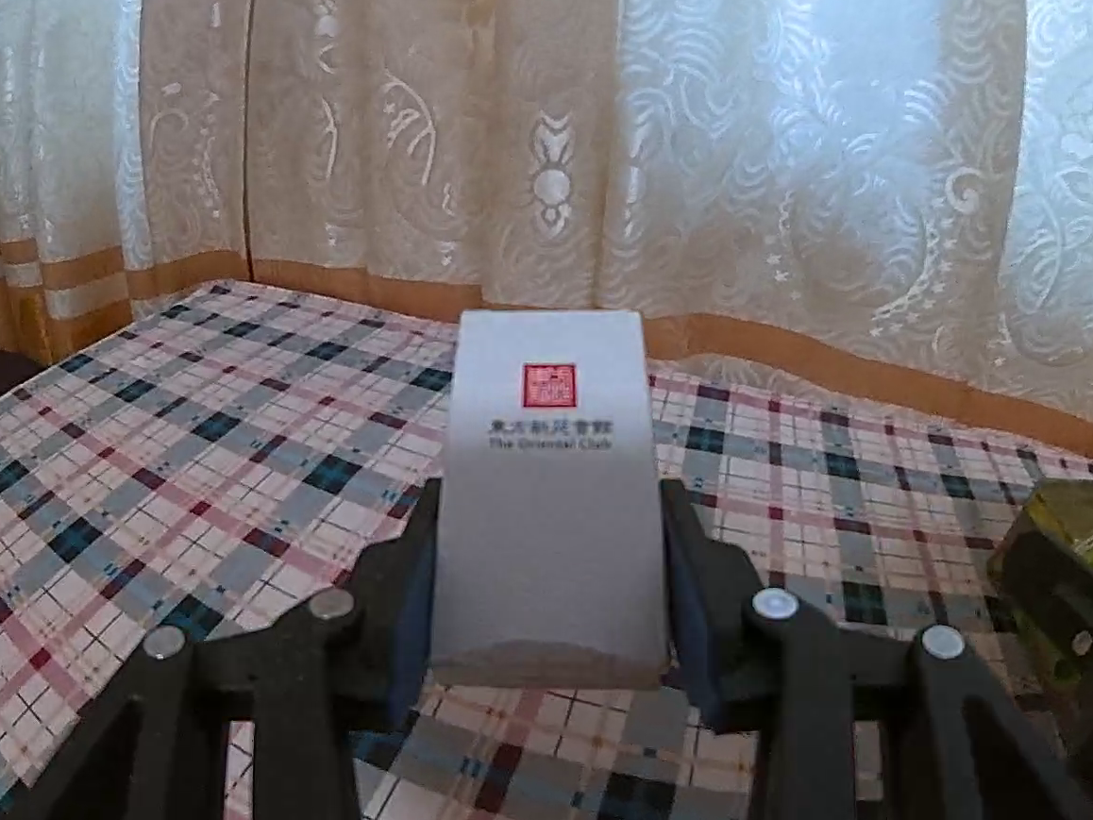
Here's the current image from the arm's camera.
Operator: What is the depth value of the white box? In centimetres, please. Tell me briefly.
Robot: 9.9 centimeters from the camera.
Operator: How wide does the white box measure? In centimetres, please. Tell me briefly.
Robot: It measures about 4.0 centimeters.
